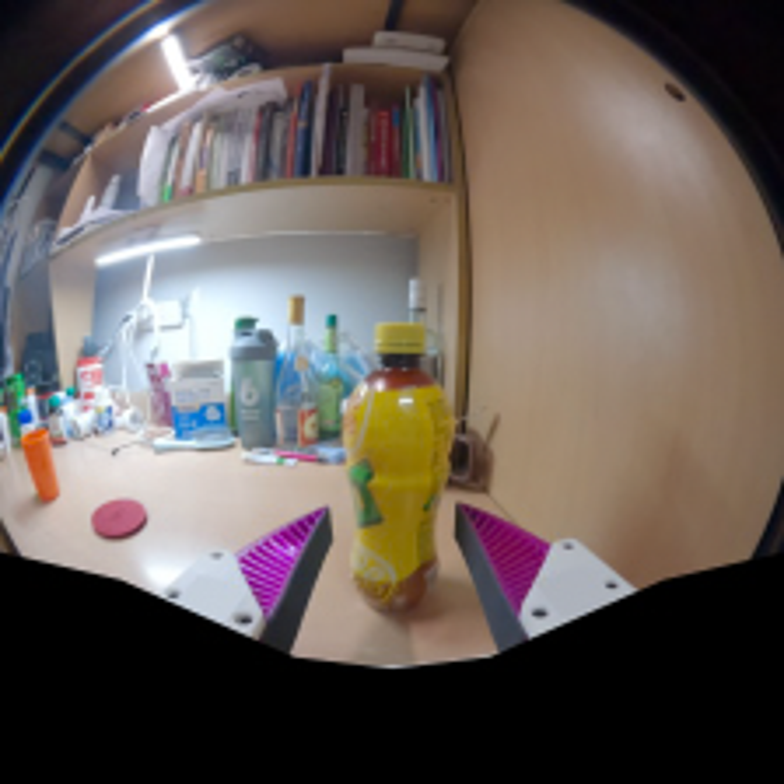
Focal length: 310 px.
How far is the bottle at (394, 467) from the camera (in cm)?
18.0
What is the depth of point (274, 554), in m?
0.10
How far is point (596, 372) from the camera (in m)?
0.21
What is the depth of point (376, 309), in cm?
82.7
